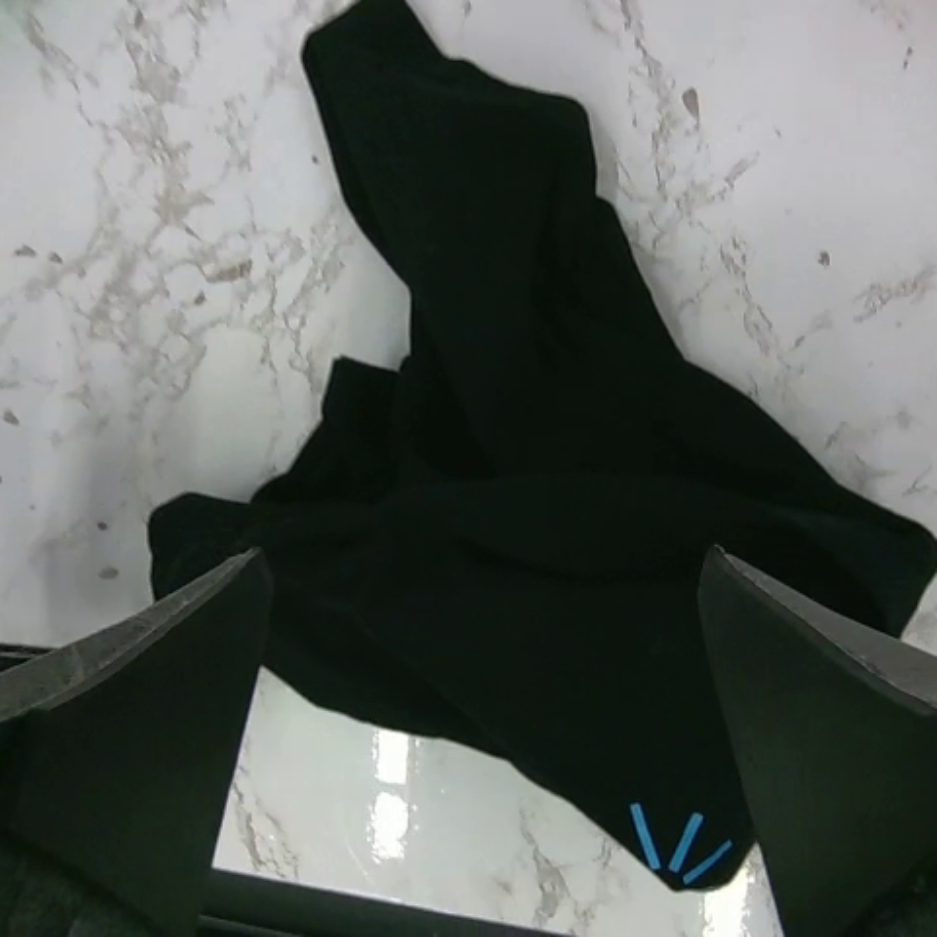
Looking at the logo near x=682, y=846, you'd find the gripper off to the left in this shot.
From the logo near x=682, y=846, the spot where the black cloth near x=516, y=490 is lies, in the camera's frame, 5.2 centimetres to the left, 11.2 centimetres up and 3.1 centimetres forward.
